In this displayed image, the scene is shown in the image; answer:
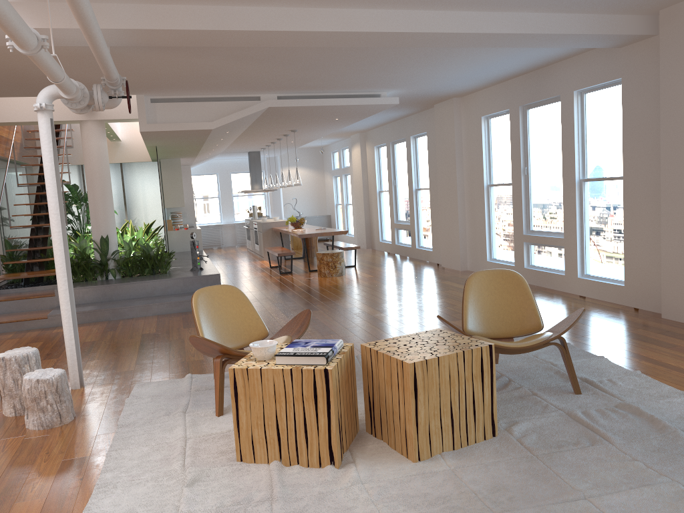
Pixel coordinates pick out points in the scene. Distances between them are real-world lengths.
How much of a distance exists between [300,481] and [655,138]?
4756 mm

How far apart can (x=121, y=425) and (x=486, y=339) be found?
2.36 m

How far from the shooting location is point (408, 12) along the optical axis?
4785mm

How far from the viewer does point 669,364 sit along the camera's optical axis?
4.23 metres

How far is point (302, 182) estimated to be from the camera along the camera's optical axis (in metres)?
17.4

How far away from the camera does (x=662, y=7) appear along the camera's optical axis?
17.0 feet

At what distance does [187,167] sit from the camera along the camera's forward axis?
47.4ft

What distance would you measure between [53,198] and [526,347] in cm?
350

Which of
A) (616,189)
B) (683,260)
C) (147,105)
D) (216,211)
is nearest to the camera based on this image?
(683,260)

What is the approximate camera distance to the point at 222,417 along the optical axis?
12.4 ft

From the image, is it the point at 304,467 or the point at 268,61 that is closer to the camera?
the point at 304,467

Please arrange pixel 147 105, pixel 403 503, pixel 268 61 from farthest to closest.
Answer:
1. pixel 147 105
2. pixel 268 61
3. pixel 403 503

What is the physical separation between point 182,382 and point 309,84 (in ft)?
13.7

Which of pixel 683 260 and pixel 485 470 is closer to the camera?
pixel 485 470

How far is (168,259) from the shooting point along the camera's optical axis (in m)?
8.82

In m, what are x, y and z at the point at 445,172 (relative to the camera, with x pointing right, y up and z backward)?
(1.68, 1.37, -9.66)

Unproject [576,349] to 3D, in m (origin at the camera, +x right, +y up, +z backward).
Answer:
(1.87, -0.74, -4.73)

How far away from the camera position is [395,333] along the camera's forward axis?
566 cm

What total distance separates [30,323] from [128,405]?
363 cm

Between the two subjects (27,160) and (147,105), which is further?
(27,160)

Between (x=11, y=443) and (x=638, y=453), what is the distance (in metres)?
3.51

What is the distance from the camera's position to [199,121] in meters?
7.54

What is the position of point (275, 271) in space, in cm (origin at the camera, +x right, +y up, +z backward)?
(-123, -28, -1092)
